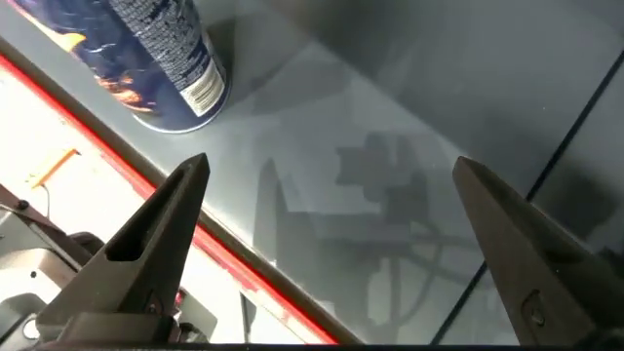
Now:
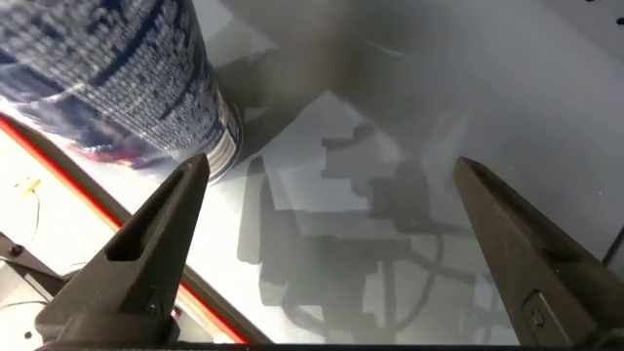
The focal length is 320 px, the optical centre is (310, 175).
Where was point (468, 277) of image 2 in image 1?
[420, 187]
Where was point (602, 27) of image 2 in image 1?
out of view
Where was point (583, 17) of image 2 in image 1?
out of view
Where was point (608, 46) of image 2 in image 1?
out of view
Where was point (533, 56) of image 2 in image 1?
out of view
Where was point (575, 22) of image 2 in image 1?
out of view
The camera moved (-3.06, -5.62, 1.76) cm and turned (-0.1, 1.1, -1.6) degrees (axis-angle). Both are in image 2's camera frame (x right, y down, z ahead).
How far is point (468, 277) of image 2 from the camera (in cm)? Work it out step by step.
Match in image 1: (420, 187)
Lens distortion: small
With the camera's turn undone = (420, 187) rotated by (0.1, -1.1, 1.6) degrees = (413, 189)
Parallax in y = 189 - 277 = -88 px
Pixels from centre = 189 - 175 = 14 px
Depth = (focal length * move down - pixels from centre * move ahead) / parallax = (320 * (-5.62) - 14 * 1.76) / (-88) = (-1798.4 - 24.64) / (-88) = -1823.04 / (-88) = 20.7 cm
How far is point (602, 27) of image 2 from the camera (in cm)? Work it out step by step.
Match in image 1: out of view, so can't triangulate
Depth ≈ 16.3 cm
